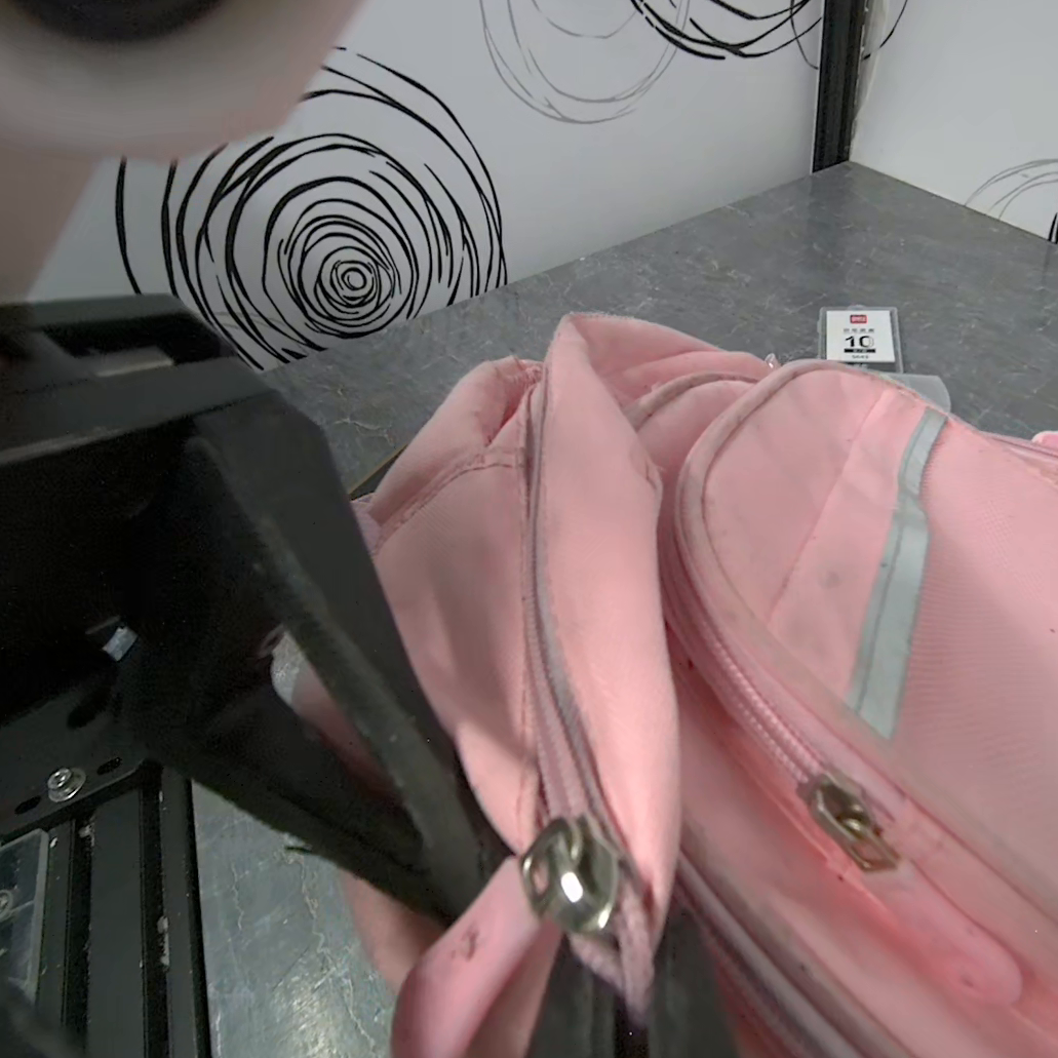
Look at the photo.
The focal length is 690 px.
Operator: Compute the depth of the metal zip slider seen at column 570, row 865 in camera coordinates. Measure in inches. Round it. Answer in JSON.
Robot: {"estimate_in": 3}
